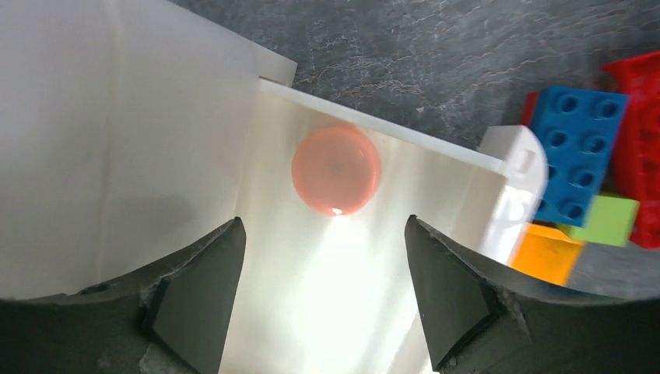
Question: Which side of the red disc, left or right, should a spoon go if it must sit between the red disc and the lime brick near <612, 210> in the picture?
Answer: right

Question: If a sheet were pulled sideways across the picture so it covered the lime brick near <612, 210> before the red disc, which side would it come from, right or left?
Answer: right

